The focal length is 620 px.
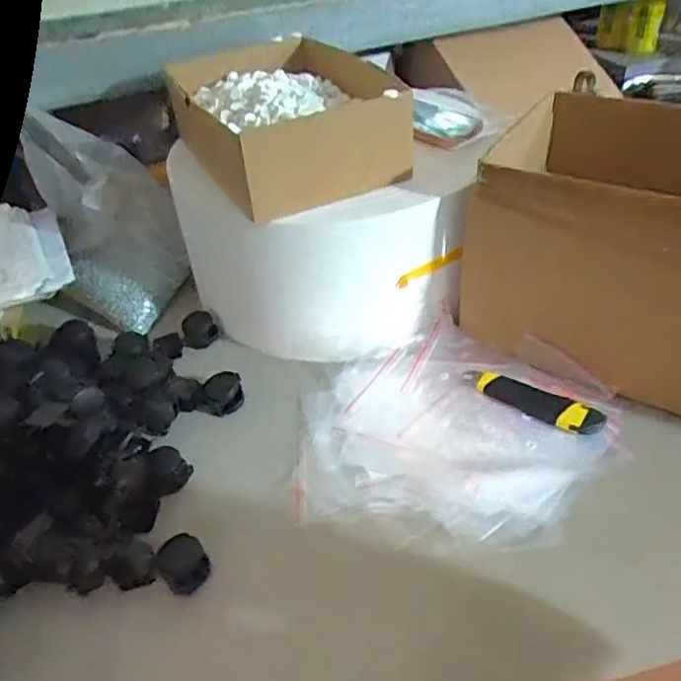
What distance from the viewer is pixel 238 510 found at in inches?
25.40

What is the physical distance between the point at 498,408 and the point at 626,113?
389mm

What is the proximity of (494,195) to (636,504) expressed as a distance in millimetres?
330

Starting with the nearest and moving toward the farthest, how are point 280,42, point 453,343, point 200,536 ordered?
1. point 200,536
2. point 453,343
3. point 280,42

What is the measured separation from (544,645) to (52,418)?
19.79 inches

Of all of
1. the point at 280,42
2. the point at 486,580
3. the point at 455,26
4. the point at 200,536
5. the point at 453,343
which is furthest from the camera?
the point at 455,26

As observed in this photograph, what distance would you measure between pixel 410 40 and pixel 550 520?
30.02 inches

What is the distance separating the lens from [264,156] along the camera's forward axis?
64.5 cm

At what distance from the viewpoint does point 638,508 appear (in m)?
0.59

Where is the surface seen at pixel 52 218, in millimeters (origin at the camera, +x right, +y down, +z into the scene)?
(-409, -173, 887)

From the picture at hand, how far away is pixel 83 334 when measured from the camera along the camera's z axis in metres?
0.85

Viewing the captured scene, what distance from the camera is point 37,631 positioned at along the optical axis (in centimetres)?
54.7

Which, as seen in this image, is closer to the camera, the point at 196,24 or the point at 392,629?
the point at 392,629

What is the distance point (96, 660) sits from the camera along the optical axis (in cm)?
52.1

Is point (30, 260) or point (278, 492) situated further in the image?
point (30, 260)

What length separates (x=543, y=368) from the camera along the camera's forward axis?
29.05 inches

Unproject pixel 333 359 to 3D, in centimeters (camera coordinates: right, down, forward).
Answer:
(-1.0, 2.5, 80.3)

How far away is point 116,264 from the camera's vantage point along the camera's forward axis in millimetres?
896

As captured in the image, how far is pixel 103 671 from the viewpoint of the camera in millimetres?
513

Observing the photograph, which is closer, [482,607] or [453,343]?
[482,607]

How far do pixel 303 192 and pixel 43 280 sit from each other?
0.35m

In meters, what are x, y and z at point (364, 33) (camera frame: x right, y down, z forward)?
(0.037, -0.474, 0.963)

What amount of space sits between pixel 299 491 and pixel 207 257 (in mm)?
314
